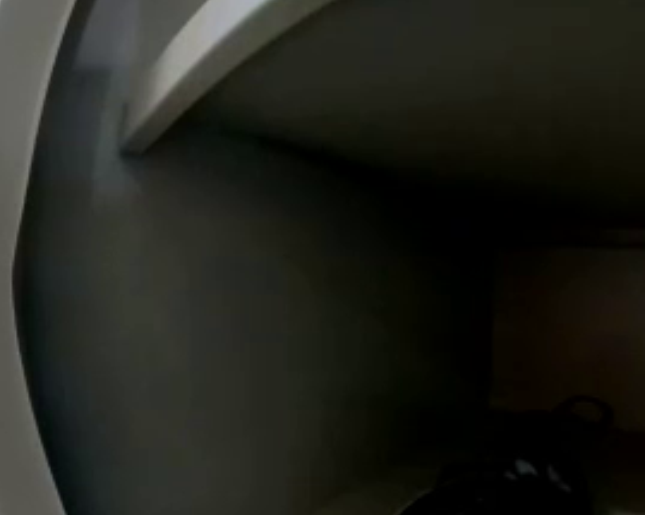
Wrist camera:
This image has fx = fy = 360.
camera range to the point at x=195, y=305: 17.1 cm
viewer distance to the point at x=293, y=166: 21.0 cm
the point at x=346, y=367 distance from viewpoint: 22.7 cm
